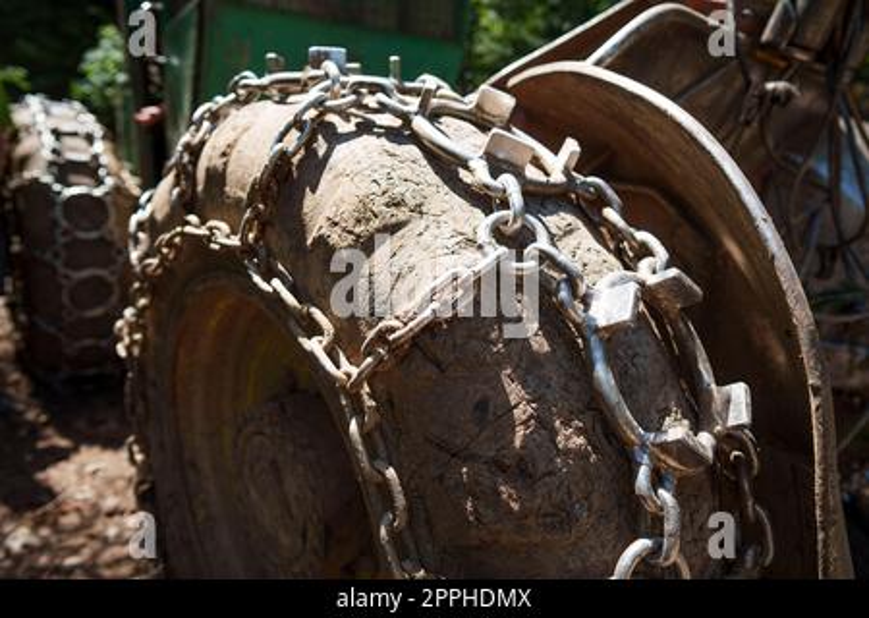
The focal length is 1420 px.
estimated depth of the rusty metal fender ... 2.00 m
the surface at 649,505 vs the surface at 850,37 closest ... The surface at 649,505
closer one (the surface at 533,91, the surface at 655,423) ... The surface at 655,423
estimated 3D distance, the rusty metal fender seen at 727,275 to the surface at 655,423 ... 0.29 m
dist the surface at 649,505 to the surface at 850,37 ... 1.01 m
